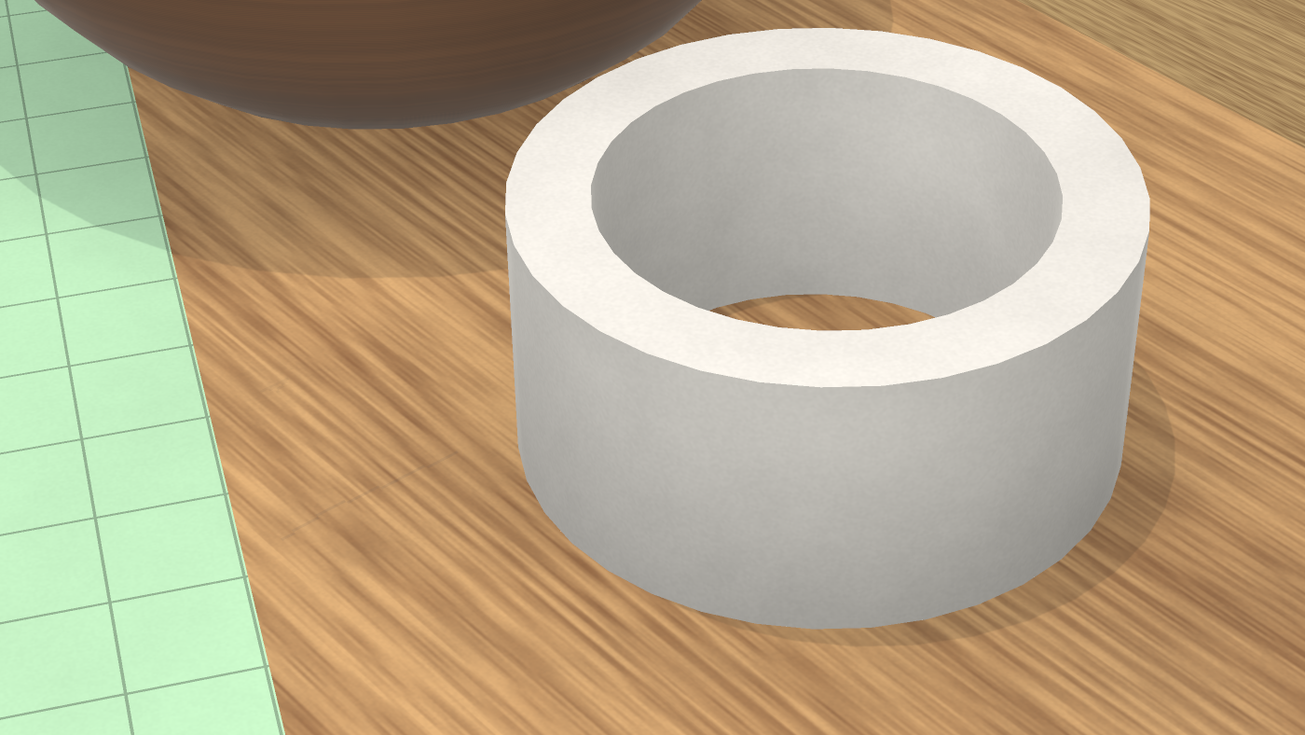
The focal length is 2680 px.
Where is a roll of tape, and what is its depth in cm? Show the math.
Location: (817, 422)
Edges: (512, 328), (1136, 328)
Span in the image = 1136 - 512 = 624 px
Real span ≈ 9.9 cm
Depth = focal length * real span / span in the image = 2680 * 9.9 / 624 = 42.5 cm
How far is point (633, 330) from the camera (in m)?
0.402
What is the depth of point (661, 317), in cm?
40.5
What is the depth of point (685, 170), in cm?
46.6
